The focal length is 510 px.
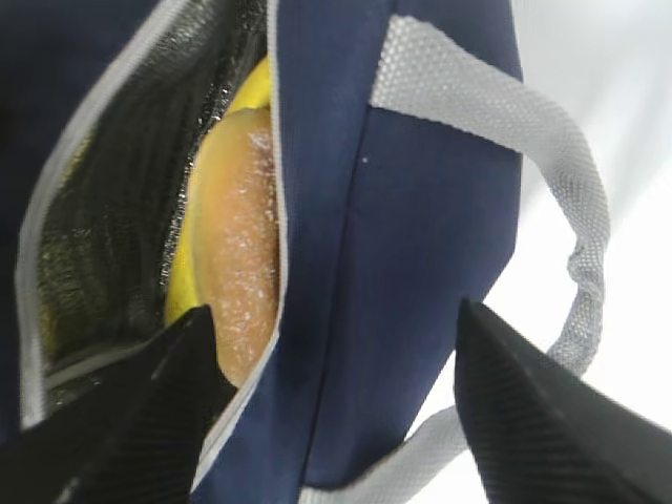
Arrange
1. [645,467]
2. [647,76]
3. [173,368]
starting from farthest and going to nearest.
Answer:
[647,76] > [173,368] > [645,467]

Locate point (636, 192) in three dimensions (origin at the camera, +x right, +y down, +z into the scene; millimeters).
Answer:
(150, -20, 262)

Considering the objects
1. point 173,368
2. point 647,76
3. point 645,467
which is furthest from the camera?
point 647,76

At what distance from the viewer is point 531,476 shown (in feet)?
0.26

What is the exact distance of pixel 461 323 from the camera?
113 millimetres

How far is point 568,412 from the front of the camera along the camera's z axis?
0.08 m

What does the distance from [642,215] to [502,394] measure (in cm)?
21.3

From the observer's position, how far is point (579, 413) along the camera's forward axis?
0.08 m

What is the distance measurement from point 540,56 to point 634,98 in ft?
0.17

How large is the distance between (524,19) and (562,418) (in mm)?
258

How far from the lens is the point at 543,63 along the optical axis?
0.28 meters

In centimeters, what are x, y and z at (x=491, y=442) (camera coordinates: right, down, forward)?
(2.9, 3.9, 9.8)

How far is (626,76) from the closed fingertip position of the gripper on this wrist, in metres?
0.23

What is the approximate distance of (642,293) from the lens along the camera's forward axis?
26.2 centimetres

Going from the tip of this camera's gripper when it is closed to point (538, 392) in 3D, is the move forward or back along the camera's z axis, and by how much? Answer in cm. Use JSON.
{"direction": "back", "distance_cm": 4.0}

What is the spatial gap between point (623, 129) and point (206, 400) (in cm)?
24.6

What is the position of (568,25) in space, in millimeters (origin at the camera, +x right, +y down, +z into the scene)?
(120, -108, 272)

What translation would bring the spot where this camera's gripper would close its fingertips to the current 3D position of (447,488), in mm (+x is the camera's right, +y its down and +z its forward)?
(64, 122, 178)

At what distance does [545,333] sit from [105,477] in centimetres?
25.5

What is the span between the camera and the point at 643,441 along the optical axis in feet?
0.22

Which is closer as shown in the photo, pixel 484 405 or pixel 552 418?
pixel 552 418

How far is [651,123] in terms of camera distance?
259 mm

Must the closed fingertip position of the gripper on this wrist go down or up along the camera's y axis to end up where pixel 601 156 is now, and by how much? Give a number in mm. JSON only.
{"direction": "up", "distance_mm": 64}

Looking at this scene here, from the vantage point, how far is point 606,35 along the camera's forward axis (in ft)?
0.87

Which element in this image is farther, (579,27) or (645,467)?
(579,27)

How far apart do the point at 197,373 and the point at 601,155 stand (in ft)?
0.79

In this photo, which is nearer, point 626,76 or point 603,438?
point 603,438
